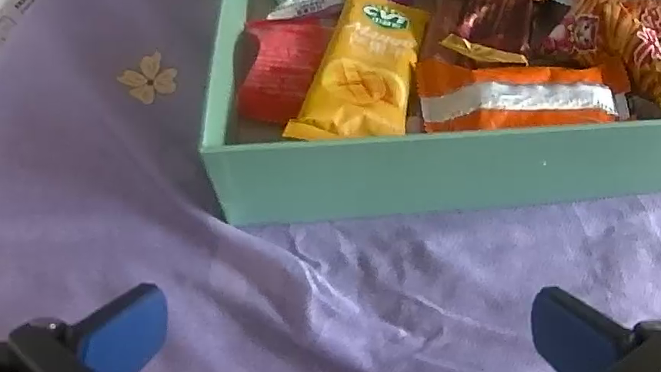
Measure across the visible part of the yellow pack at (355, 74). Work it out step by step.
Actual size ≈ 4.5 cm
Edge pixels: (322, 60), (408, 97)
Apparent size = sqrt((408 - 322)^2 + (97 - 60)^2) = 94 px
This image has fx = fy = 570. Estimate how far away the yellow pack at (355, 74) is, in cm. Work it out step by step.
Depth = focal length * actual size / apparent size = 570 * 4.5 / 94 = 27.3 cm
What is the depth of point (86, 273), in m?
0.25
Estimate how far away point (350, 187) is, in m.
0.24
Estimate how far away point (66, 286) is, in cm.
24.8
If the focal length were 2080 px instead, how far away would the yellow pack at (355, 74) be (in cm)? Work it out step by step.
Depth = focal length * actual size / apparent size = 2080 * 4.5 / 94 = 99.6 cm
